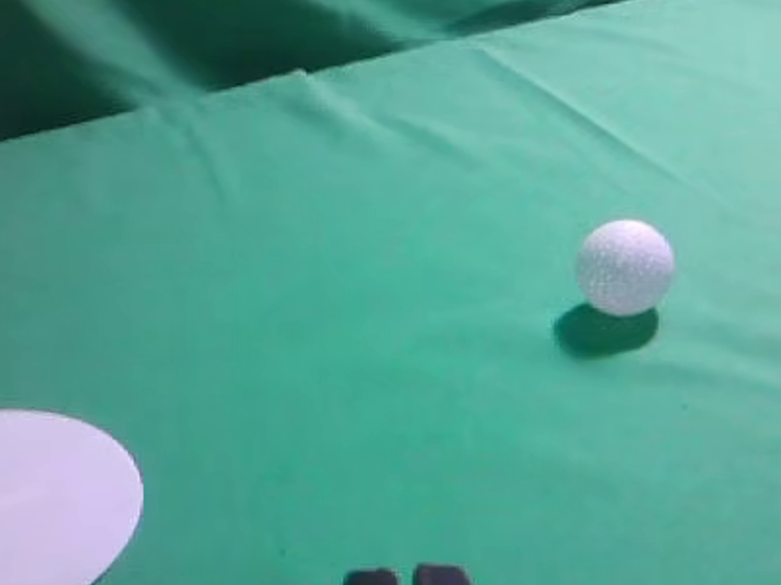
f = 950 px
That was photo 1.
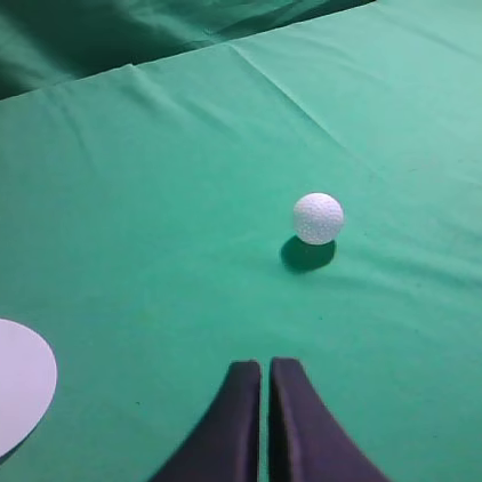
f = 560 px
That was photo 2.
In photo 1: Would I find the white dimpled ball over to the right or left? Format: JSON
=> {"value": "right"}
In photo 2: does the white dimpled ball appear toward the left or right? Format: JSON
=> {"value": "right"}
